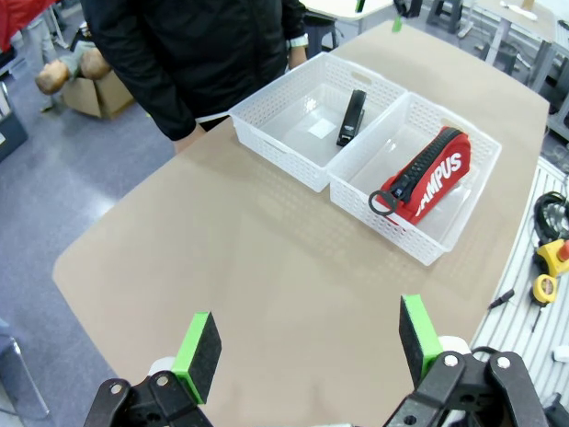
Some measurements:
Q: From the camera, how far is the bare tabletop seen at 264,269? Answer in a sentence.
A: Relative to the camera, the bare tabletop seen at 264,269 sits at a depth of 485 millimeters.
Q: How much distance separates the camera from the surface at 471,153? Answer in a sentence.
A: Relative to the camera, the surface at 471,153 sits at a depth of 532 millimeters.
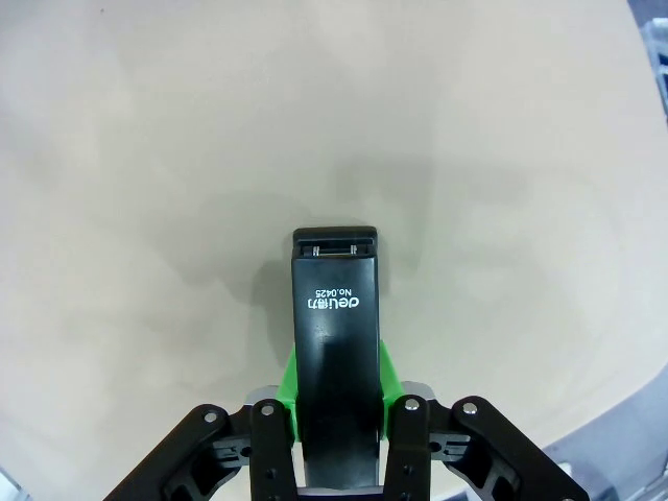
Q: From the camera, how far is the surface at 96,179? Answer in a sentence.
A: Relative to the camera, the surface at 96,179 sits at a depth of 141 millimeters.
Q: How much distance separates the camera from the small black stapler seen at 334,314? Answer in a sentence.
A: Relative to the camera, the small black stapler seen at 334,314 sits at a depth of 111 millimeters.
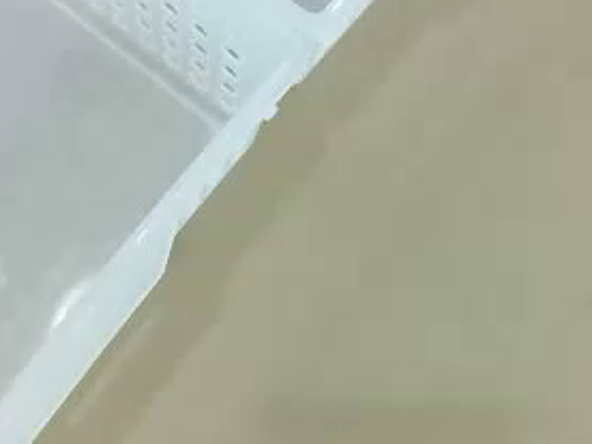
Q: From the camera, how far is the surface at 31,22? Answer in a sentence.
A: Relative to the camera, the surface at 31,22 sits at a depth of 275 millimeters.
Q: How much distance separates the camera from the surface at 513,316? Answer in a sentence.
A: Relative to the camera, the surface at 513,316 sits at a depth of 269 millimeters.
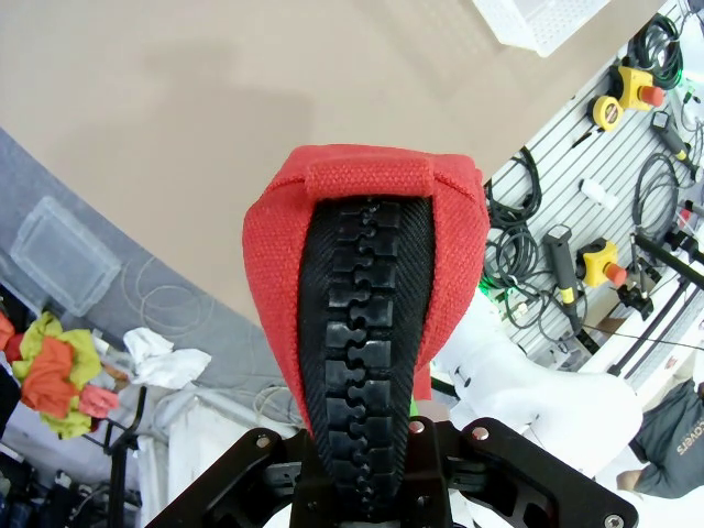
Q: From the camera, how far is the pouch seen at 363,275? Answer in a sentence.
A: Relative to the camera, the pouch seen at 363,275 sits at a depth of 77 millimeters.
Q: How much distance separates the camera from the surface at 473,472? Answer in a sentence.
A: Relative to the camera, the surface at 473,472 sits at a depth of 94 millimeters.
